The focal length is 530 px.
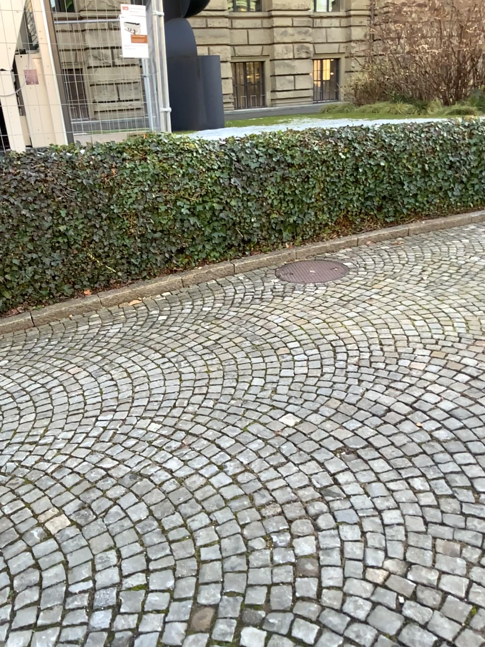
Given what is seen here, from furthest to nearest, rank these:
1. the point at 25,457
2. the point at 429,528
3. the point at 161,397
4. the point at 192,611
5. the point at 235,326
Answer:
the point at 235,326 > the point at 161,397 > the point at 25,457 > the point at 429,528 > the point at 192,611

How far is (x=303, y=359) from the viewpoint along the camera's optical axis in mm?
3752

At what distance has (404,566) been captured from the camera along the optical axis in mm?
2031

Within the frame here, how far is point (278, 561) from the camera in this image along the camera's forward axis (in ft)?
6.90

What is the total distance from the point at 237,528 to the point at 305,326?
2.19m

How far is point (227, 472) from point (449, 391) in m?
1.45

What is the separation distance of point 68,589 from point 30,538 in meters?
0.42

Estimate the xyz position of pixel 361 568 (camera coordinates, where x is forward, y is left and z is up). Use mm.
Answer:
(2031, -456, -960)

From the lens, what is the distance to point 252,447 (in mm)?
2871

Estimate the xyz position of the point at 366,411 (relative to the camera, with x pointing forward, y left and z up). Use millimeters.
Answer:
(3078, -721, -551)

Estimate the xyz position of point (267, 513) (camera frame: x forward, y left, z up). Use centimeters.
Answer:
(238, -12, -88)

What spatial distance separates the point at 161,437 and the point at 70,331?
6.58 ft

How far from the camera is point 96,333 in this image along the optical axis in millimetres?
4547

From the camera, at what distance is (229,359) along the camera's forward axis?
12.6ft

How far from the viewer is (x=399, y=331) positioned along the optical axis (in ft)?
13.2

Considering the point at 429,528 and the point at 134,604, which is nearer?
the point at 134,604

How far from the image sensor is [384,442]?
2799 millimetres

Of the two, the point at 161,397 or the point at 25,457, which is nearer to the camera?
the point at 25,457

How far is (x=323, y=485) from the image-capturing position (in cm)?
252

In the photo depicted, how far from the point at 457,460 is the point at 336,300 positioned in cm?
225

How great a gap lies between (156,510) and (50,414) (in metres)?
1.26

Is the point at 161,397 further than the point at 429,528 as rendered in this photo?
Yes

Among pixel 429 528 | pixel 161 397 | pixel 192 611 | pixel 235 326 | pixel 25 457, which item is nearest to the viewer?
pixel 192 611
